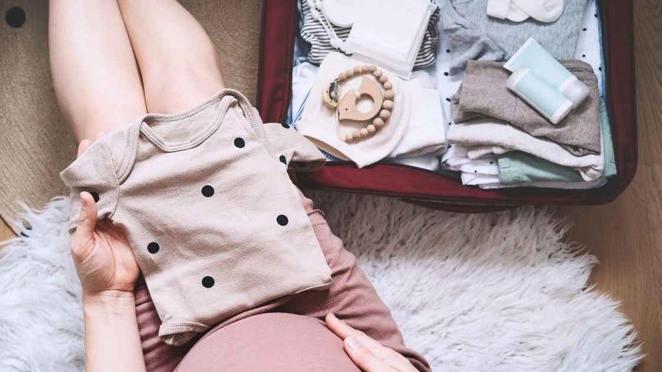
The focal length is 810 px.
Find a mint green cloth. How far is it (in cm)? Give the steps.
Position in the image: (549, 170)
Opposite edges: (499, 178), (611, 143)
Span in the image = √((611 - 499)² + (178 - 143)²) = 117 px
True span ≈ 15.0 cm
Depth = focal length × true span / span in the image = 810 × 15.0 / 117 = 103.8 cm
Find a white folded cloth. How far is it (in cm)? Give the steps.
Position in the image: (523, 142)
Opposite edges: (450, 128), (604, 167)
Span in the image = √((604 - 450)² + (167 - 128)²) = 159 px
True span ≈ 20.0 cm
Depth = focal length × true span / span in the image = 810 × 20.0 / 159 = 101.9 cm
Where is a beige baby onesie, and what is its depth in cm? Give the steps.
Position in the image: (207, 210)
Opposite edges: (112, 133), (304, 290)
Span in the image = √((304 - 112)² + (290 - 133)²) = 248 px
True span ≈ 27.4 cm
Depth = focal length × true span / span in the image = 810 × 27.4 / 248 = 89.5 cm
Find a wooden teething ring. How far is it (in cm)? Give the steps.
Position in the image: (354, 96)
Opposite edges: (357, 66), (366, 137)
Span in the image = √((366 - 357)² + (137 - 66)²) = 72 px
True span ≈ 9.4 cm
Depth = focal length × true span / span in the image = 810 × 9.4 / 72 = 105.8 cm
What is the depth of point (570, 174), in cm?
103.0
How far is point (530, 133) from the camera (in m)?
1.027
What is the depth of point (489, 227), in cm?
115.8
